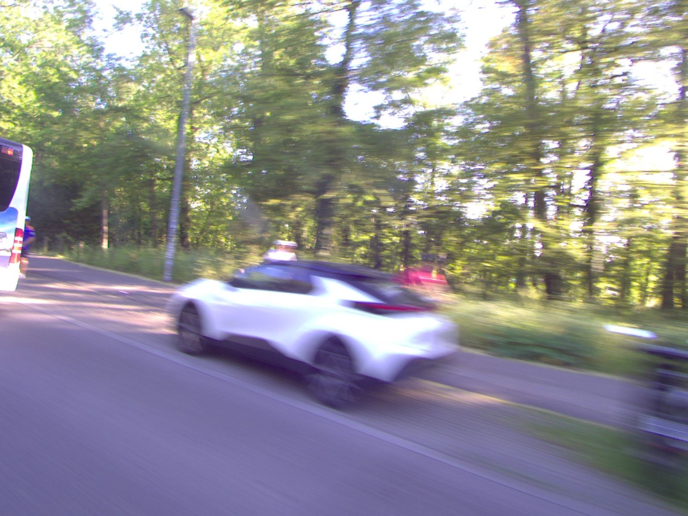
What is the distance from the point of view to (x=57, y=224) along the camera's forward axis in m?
21.9

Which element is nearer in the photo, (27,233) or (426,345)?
(426,345)

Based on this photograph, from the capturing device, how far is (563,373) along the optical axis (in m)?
7.42

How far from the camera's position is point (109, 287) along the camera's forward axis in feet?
40.9

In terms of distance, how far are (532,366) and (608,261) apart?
69.6ft

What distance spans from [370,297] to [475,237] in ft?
62.5

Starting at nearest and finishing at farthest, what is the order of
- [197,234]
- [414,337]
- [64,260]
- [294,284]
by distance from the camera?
[414,337] < [294,284] < [64,260] < [197,234]

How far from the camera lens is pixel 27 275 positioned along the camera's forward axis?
22.7ft

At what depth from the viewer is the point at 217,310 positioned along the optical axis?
19.3 feet

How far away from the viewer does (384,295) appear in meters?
4.83

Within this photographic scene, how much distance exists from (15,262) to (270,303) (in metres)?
4.51

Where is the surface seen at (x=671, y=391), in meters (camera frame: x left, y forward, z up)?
(-2.72, 3.47, -1.06)

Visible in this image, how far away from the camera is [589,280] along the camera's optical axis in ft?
50.4

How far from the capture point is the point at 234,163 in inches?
498

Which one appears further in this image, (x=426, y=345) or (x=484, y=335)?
(x=484, y=335)

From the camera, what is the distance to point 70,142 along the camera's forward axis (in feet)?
56.1

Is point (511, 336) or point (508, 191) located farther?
point (508, 191)

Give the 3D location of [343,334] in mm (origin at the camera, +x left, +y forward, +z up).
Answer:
(8, 4617, -803)

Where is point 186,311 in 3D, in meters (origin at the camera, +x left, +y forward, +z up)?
(2.33, 6.30, -0.77)

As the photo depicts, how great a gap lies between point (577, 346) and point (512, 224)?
498 inches

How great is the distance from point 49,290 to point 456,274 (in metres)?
23.2

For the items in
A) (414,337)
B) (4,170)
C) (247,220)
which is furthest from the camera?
(247,220)

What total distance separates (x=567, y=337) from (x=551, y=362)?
0.57 metres
